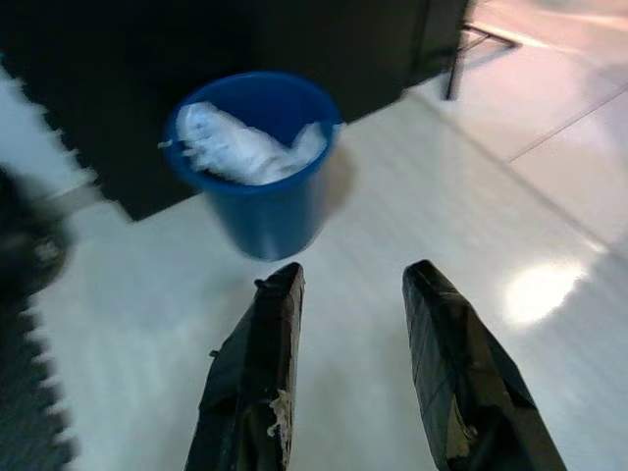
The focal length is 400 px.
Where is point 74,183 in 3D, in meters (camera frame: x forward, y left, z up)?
(0.864, 0.524, 0.105)

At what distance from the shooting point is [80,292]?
809 mm

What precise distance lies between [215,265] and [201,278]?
3.8 cm

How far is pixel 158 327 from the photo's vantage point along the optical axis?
0.769 metres

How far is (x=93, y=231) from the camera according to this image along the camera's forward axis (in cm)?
87.5

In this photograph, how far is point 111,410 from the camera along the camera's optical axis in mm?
678

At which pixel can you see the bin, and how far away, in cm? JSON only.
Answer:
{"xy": [257, 163], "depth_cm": 68.3}

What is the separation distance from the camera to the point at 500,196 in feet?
2.995

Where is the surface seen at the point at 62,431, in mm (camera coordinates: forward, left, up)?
(662, 421, -334)

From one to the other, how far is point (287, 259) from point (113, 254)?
372mm

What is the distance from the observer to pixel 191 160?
68.6cm

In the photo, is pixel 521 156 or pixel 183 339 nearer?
pixel 183 339

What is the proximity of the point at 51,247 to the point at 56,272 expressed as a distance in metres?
0.057

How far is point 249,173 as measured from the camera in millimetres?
681

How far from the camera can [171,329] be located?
76.7 centimetres

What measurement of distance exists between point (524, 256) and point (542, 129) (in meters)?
0.407

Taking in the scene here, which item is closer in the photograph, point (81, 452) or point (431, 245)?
point (81, 452)

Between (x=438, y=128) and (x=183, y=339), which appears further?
(x=438, y=128)
